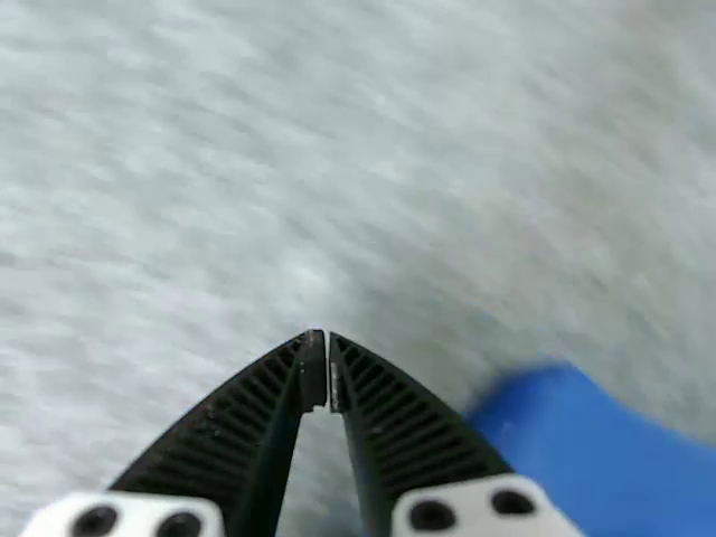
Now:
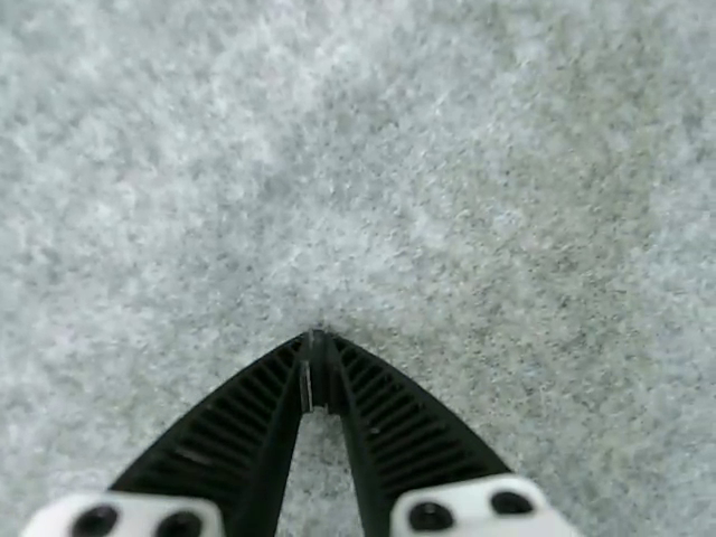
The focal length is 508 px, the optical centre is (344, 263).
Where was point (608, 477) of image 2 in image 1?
[385, 265]
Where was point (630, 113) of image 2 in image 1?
out of view
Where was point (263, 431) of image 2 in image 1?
on the gripper
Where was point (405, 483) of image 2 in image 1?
on the gripper
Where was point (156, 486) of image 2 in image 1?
on the gripper
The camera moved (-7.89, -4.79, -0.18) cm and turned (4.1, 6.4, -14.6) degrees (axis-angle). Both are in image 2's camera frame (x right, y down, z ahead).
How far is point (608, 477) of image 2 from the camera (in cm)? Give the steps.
Same point in image 1: (385, 265)
Lens distortion: small
With the camera's turn undone = (385, 265) rotated by (-4.1, -6.4, 14.6) degrees = (322, 304)
Disparity in x = 322 − 608 = -286 px
Pixels from centre = 322 − 344 = -22 px
Depth = (focal length × move right − pixels from centre × move ahead) ÷ disparity = (508 × (-7.89) − (-22) × (-0.18)) ÷ (-286) = (-4008.12 − 3.96) ÷ (-286) = -4012.08 ÷ (-286) = 14.0 cm
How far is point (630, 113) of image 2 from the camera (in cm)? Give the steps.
Same point in image 1: out of view, so can't triangulate
Depth ≈ 11.4 cm
